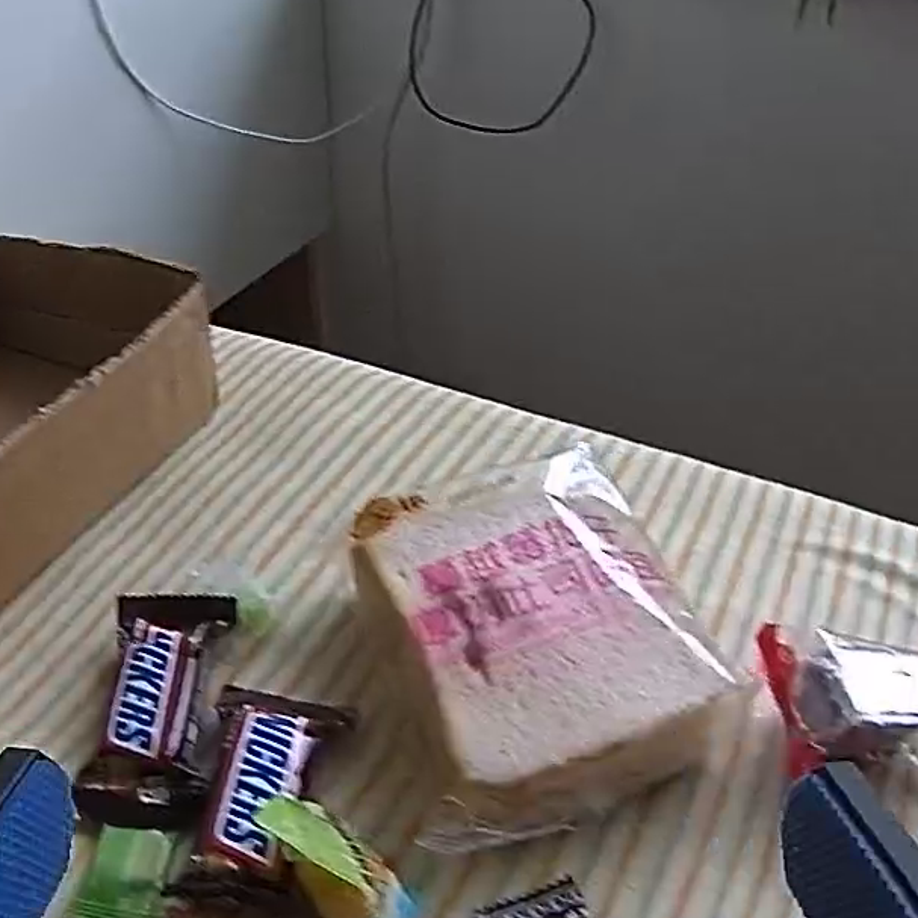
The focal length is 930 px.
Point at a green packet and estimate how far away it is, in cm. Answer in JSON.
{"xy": [115, 900], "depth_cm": 21.7}
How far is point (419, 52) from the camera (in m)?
0.696
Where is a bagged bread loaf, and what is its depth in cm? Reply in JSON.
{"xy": [536, 626], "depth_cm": 24.8}
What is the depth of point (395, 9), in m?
0.683
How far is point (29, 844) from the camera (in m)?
0.093
